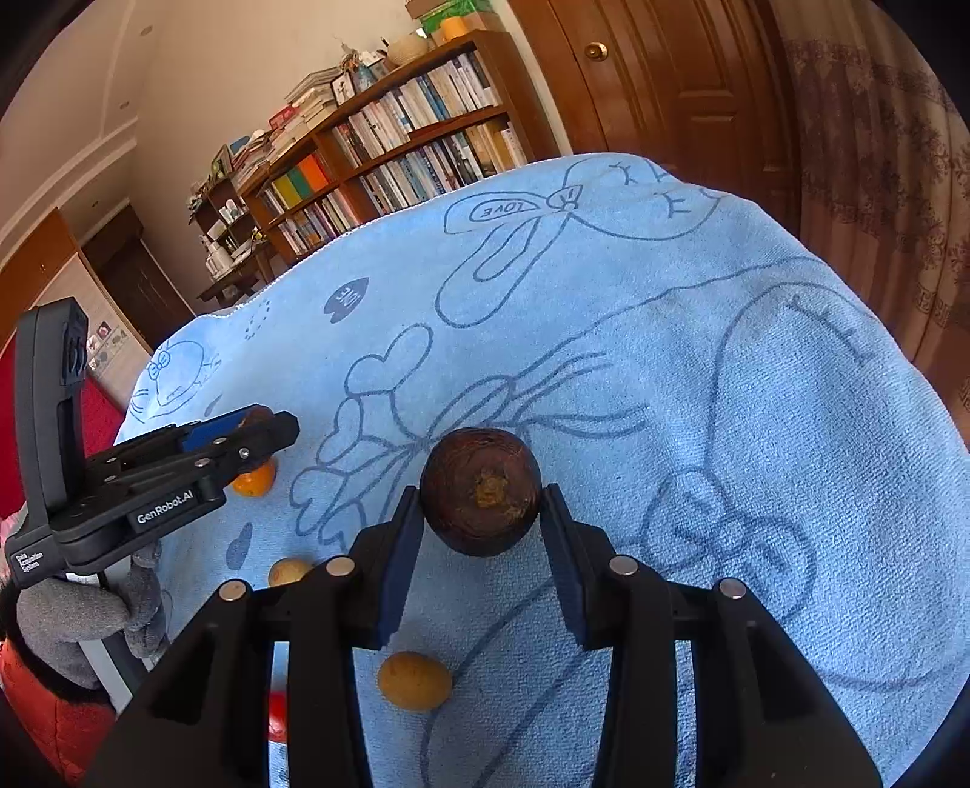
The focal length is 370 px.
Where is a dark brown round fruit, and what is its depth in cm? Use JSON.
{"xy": [479, 480], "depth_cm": 11.3}
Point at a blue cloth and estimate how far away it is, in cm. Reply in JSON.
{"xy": [715, 406], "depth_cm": 13.7}
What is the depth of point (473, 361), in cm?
23.0
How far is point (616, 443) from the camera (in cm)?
15.6
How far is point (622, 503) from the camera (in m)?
0.138
